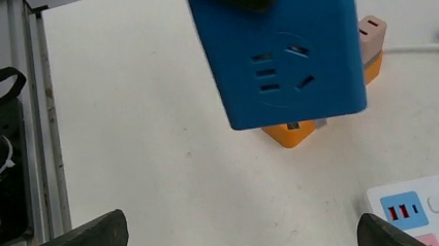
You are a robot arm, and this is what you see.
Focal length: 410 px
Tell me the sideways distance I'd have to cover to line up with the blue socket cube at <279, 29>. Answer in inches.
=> 0.5 inches to the right
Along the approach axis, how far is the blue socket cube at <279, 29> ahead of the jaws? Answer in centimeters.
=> 5.1 centimeters
